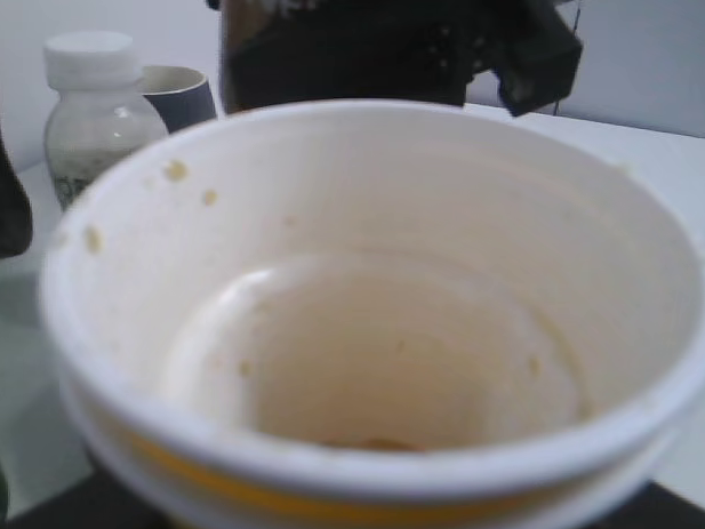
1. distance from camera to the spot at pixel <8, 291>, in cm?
About 31.9 cm.
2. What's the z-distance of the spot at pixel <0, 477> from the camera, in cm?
It's about 18.3 cm away.
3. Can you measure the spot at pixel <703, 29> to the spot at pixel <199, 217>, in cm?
Best guess: 63.6 cm.
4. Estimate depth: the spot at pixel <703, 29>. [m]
Its depth is about 0.550 m.
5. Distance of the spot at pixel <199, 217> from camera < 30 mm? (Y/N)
N
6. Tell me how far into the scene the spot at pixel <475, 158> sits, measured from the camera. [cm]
Its depth is about 8.8 cm.
